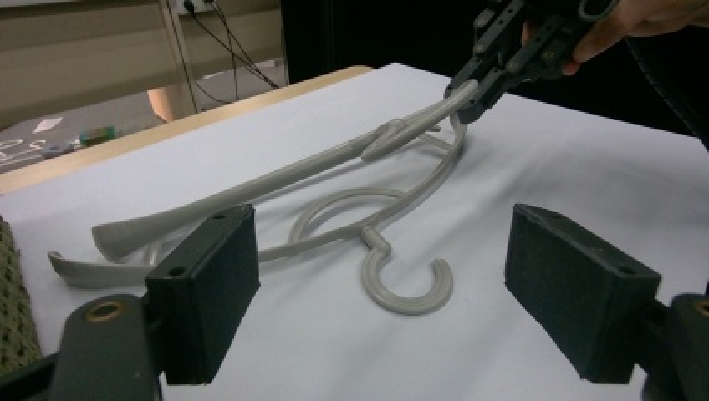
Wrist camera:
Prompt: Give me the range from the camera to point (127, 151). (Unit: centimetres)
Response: About 45.8 centimetres.

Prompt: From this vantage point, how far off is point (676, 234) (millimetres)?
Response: About 303 millimetres.

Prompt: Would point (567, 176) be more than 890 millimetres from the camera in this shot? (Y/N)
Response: N.

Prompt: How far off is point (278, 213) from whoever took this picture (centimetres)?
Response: About 32.6 centimetres.

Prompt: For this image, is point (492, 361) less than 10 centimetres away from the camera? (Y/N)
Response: N.

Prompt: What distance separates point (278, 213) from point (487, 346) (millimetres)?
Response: About 199 millimetres.

